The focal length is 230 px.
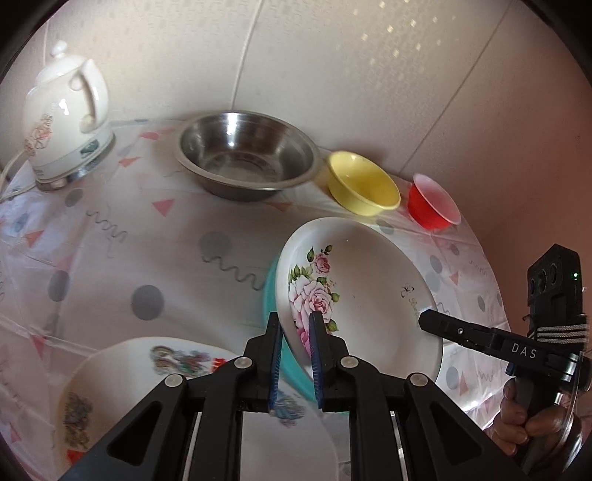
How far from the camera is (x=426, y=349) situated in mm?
151

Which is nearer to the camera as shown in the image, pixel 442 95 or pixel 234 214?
pixel 234 214

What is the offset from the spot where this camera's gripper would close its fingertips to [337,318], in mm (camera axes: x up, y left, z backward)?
(-8, -31, -27)

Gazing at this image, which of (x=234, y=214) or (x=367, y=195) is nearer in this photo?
(x=234, y=214)

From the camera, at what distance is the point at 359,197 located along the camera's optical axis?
257 millimetres

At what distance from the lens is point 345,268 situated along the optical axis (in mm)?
183

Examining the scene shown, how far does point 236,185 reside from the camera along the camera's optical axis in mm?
185

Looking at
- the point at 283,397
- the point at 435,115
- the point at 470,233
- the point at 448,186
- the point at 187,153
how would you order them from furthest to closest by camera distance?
the point at 448,186
the point at 470,233
the point at 435,115
the point at 187,153
the point at 283,397

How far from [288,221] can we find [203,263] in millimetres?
105

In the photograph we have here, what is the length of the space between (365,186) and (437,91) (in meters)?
0.273

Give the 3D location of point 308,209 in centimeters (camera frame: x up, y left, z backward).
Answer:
(6.0, -1.6, -27.3)

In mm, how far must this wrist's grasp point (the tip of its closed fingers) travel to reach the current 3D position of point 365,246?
101

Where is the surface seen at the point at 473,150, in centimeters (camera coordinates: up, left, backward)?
(27.9, -46.3, -40.2)

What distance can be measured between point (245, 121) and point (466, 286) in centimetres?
43.8

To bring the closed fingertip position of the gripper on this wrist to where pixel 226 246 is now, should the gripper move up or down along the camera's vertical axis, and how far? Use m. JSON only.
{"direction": "up", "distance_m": 0.047}

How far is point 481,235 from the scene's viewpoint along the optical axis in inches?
30.79

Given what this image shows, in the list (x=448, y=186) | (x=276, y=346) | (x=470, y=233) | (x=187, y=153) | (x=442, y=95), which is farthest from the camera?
(x=448, y=186)

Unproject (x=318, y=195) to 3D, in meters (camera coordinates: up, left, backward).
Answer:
(0.084, -0.031, -0.294)

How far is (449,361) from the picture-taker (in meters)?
0.221

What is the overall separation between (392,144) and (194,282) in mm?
451

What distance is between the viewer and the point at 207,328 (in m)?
0.166

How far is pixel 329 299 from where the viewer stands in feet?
0.529

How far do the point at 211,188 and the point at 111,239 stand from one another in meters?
0.120

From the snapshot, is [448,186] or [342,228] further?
[448,186]

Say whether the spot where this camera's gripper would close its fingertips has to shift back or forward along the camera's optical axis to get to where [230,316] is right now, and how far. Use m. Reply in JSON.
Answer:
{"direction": "forward", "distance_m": 0.047}

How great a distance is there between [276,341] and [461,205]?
0.777m

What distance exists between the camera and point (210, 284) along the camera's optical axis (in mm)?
186
